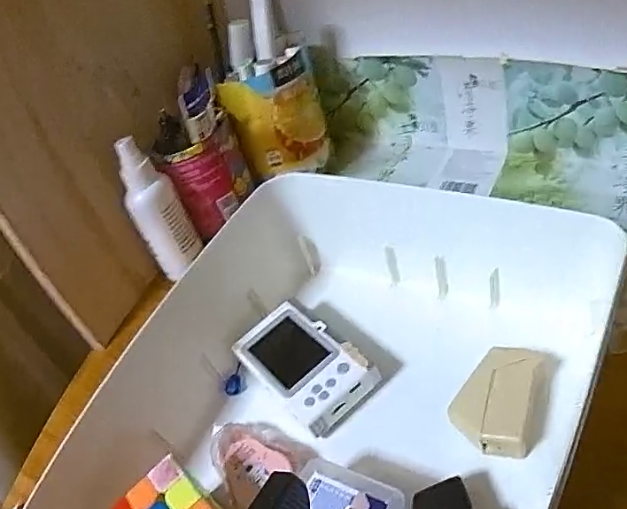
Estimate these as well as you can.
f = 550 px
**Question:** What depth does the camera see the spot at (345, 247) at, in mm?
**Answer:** 391 mm

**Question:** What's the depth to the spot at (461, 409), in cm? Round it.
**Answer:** 27 cm

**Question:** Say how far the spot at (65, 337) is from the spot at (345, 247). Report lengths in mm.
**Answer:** 308 mm

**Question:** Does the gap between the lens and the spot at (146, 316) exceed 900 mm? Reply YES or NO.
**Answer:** NO

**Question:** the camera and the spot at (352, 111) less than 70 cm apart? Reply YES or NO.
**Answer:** YES

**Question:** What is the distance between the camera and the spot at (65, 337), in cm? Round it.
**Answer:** 50 cm

